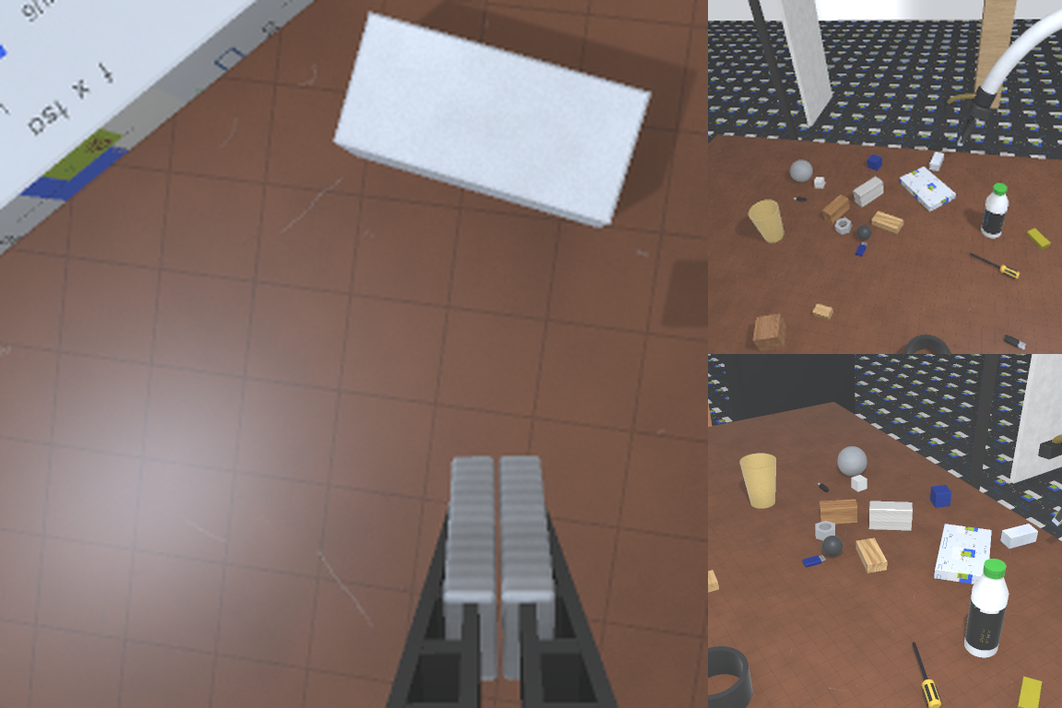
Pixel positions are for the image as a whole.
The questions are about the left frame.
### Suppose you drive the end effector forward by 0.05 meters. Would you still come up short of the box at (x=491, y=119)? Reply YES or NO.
YES.

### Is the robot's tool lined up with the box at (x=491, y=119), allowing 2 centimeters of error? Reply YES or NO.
NO.

